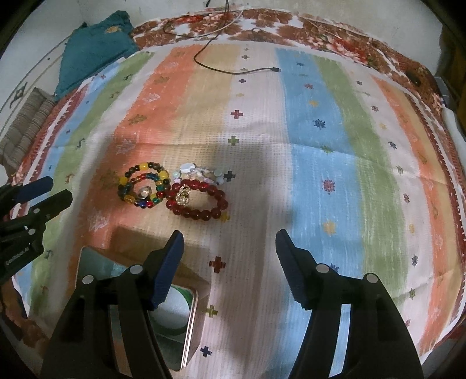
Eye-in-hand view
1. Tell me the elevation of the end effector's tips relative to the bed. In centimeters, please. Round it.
7 cm.
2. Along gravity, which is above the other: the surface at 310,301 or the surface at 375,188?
The surface at 310,301.
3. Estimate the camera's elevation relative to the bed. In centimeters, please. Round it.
21 cm.
